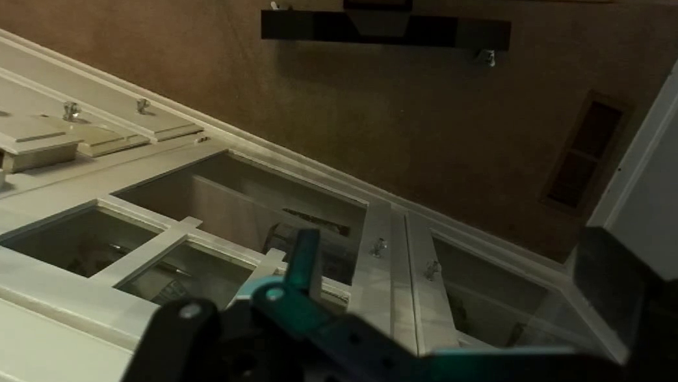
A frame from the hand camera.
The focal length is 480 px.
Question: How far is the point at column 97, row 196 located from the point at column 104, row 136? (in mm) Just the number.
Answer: 251

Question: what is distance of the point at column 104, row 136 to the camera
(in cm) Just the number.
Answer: 89.5

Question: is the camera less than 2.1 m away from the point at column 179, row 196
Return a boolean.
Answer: true

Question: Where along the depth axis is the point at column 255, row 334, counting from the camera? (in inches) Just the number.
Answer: 4.5

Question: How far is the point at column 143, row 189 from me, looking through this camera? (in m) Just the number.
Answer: 0.804

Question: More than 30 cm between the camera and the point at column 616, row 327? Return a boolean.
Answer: false

